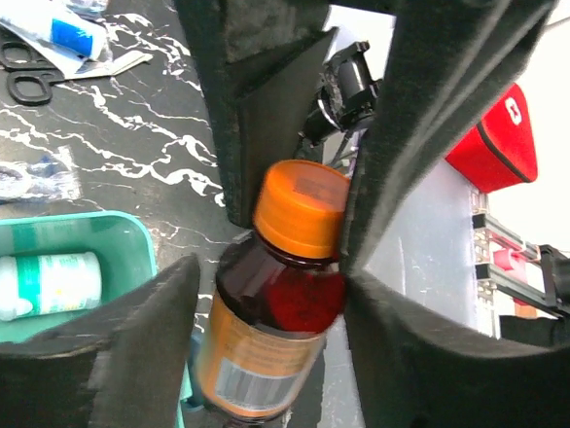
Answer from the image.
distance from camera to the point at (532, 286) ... 34.2 inches
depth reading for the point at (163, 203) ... 15.1 inches
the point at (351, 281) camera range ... 4.8 inches
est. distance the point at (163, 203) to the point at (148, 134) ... 3.0 inches
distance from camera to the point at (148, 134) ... 15.5 inches
